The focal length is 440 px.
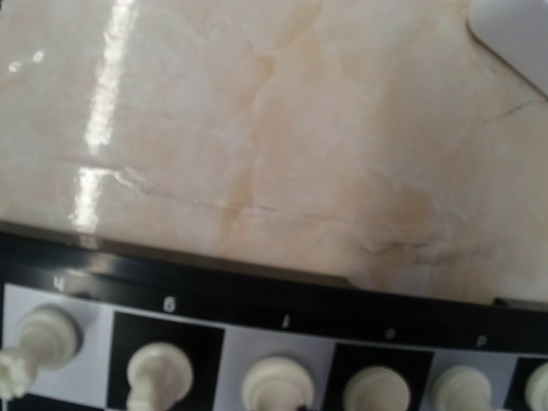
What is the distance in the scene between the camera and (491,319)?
0.13 metres

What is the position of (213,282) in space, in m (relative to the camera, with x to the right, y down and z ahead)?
(-0.015, 0.021, 0.118)

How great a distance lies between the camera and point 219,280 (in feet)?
0.39

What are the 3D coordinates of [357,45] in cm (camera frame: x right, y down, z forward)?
(2.7, -5.0, 13.1)

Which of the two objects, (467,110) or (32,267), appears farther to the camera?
(467,110)

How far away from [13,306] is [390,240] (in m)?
0.12

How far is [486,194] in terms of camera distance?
13.9 cm

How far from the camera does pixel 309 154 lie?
0.13m

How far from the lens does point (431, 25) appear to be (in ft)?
0.43

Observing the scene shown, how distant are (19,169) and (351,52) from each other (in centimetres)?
11.0

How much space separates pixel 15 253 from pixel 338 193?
0.10 m

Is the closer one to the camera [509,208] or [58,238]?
[58,238]

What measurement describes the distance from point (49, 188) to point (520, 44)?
0.504 ft

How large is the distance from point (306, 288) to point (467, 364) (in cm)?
5.8

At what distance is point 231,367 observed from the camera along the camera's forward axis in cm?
11.8

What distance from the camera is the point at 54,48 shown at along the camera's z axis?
0.12 m

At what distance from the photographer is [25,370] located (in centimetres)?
8.9

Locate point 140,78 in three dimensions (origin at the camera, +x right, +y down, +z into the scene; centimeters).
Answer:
(-3.9, -3.8, 12.6)

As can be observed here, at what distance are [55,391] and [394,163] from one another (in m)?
0.12

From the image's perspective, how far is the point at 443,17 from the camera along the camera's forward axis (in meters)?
0.13
